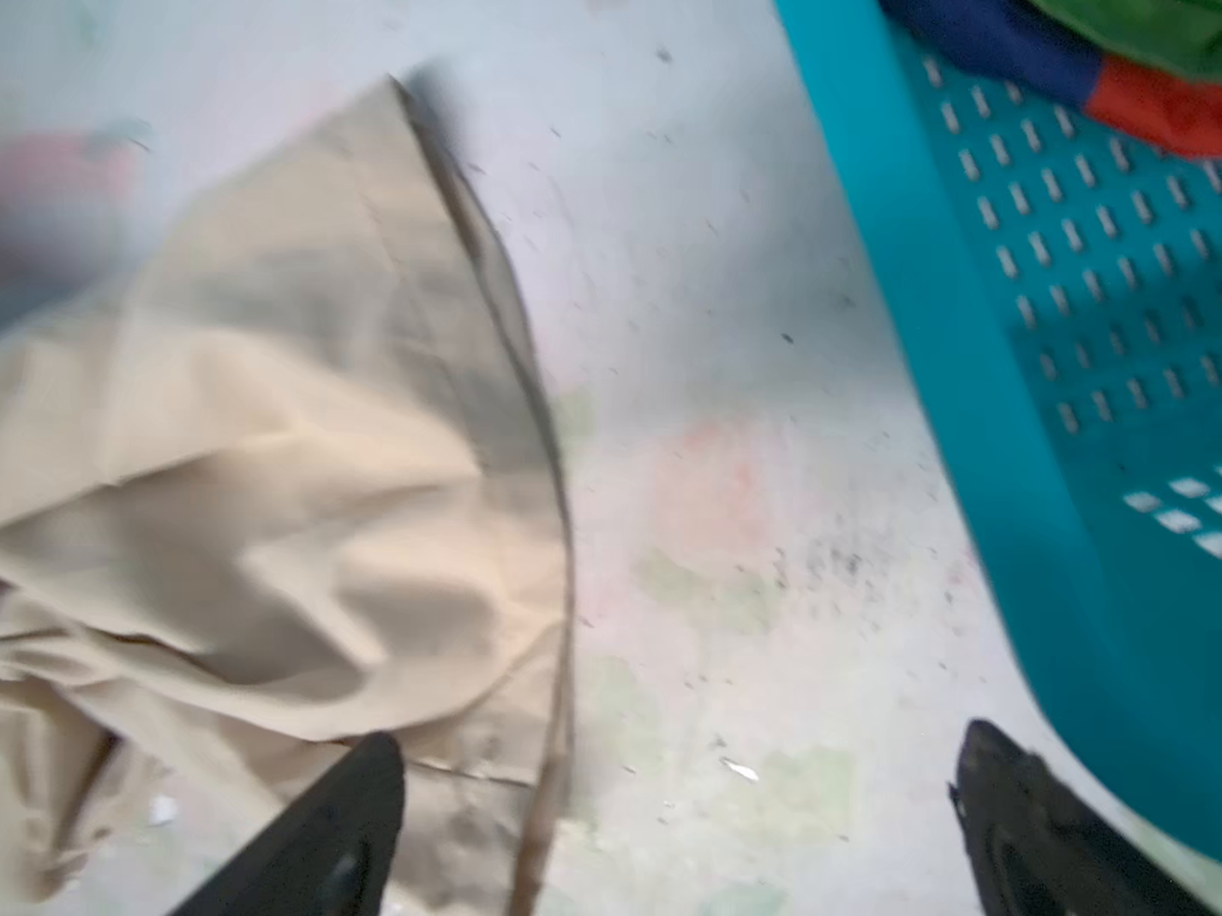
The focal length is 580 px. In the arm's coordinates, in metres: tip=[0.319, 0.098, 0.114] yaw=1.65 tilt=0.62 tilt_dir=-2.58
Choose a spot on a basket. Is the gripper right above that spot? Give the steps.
Basket: pixel (1169, 422)
Where the gripper would land: (758, 606)
Gap right in the picture ≈ 0.113 m
Gap up in the picture ≈ 0.054 m
Picture right, in the arm's axes = (cos(yaw), sin(yaw)) = (cos(1.65), sin(1.65)) = (-0.079, 0.997)
Picture up, in the arm's axes = (-sin(yaw), cos(yaw)) = (-0.997, -0.079)
Move = gap right × picture right + gap up × picture up = 0.113 × (-0.079, 0.997) + 0.054 × (-0.997, -0.079) = (-0.063, 0.108) m
New position = tip + move = (0.319, 0.098) + (-0.063, 0.108) = (0.256, 0.206) m
Distance to move = √((-0.063)² + 0.108²) = 0.125 m
Lined up (within 0.02 m)? 0.125 ≥ 0.02, so no
